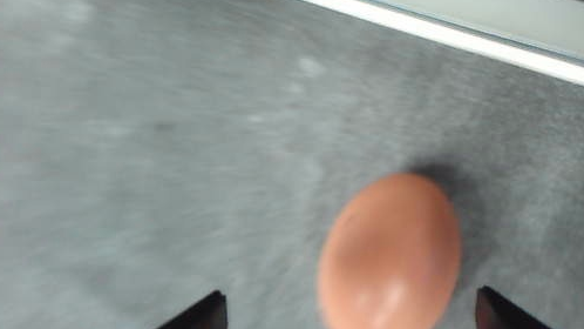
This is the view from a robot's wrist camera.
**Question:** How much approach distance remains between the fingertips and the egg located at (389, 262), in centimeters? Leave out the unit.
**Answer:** 3.4

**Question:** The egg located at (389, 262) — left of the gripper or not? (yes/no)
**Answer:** no

